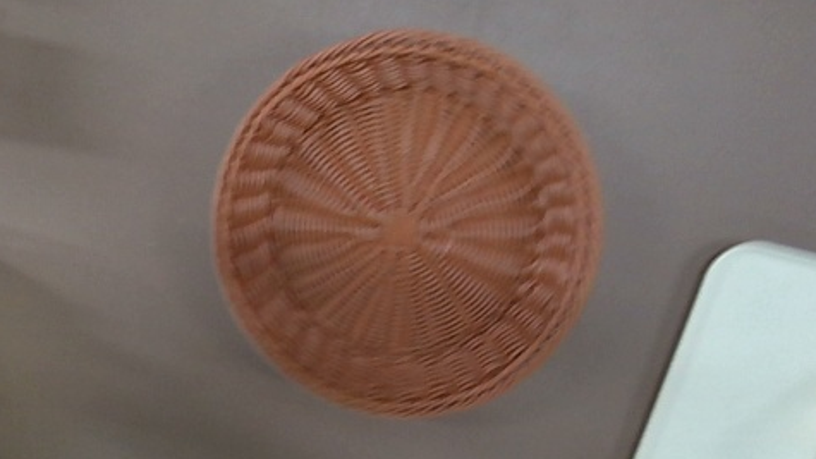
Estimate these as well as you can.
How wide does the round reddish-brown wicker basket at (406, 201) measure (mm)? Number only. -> 290
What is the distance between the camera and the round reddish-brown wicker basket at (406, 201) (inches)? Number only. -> 21.2
